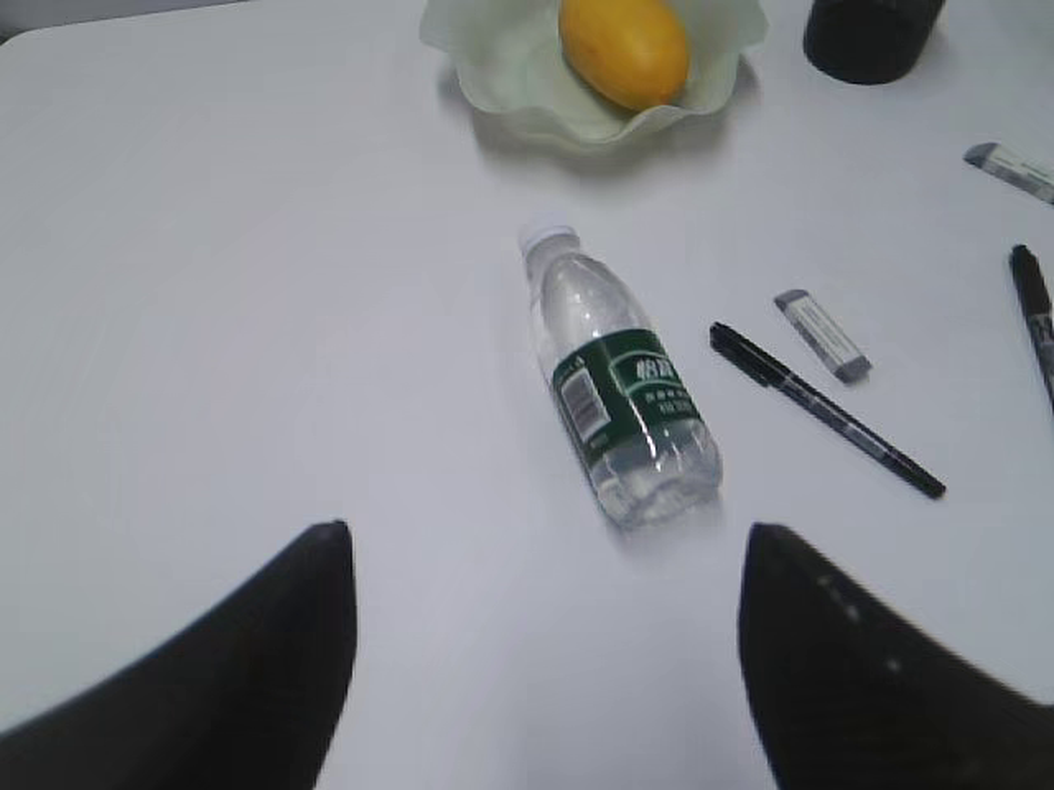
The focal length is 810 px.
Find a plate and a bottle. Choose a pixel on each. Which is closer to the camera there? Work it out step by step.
Plate: at (527, 84), depth ≈ 53.6 cm
Bottle: at (624, 397), depth ≈ 34.9 cm
Depths: 34.9 < 53.6
Closer to the camera: bottle
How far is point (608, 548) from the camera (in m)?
0.373
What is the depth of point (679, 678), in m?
0.343
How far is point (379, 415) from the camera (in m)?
0.414
